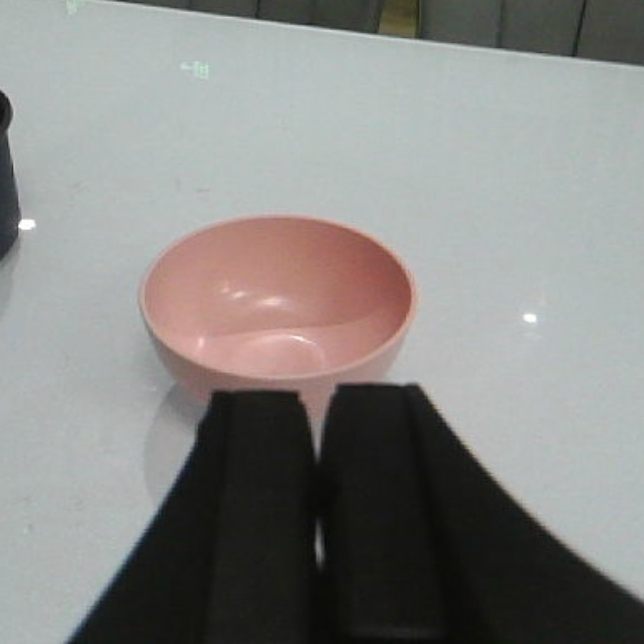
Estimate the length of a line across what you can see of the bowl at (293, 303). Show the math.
Physical span ≈ 13.2 cm
Opposite edges: (140, 292), (406, 330)
Apparent span = √((406 - 140)² + (330 - 292)²) = 269 px
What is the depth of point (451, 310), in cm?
48.4
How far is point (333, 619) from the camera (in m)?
0.08
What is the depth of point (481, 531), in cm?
8.2
